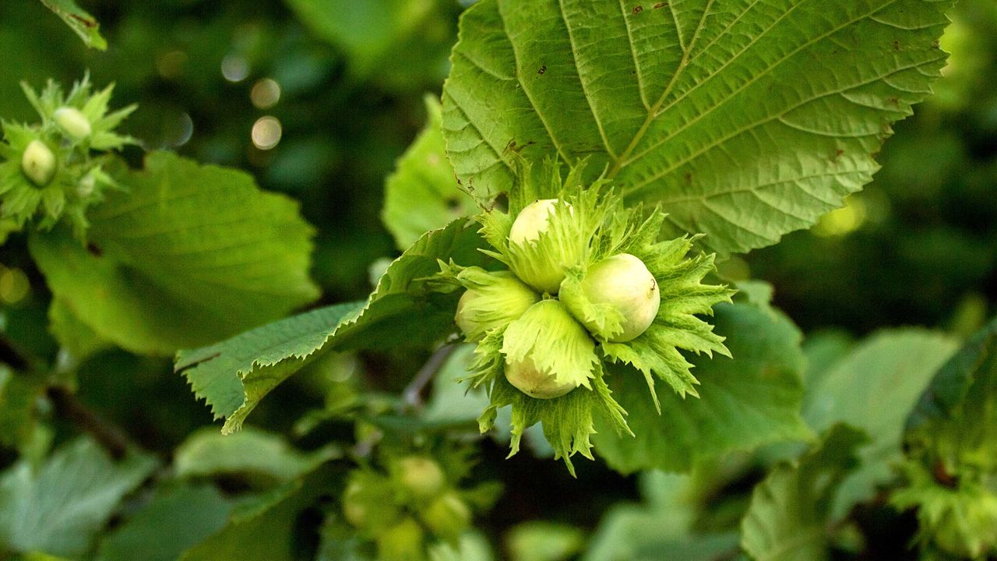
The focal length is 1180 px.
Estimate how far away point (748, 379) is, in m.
0.295
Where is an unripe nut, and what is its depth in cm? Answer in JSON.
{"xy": [624, 293], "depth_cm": 21.2}
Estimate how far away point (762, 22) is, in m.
0.228
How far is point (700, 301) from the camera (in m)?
0.220
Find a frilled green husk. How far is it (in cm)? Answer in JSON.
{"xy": [567, 336], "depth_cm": 21.5}
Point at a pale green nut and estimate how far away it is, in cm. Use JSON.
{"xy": [545, 248], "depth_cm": 21.8}
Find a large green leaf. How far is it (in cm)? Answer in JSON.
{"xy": [334, 329], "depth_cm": 21.3}
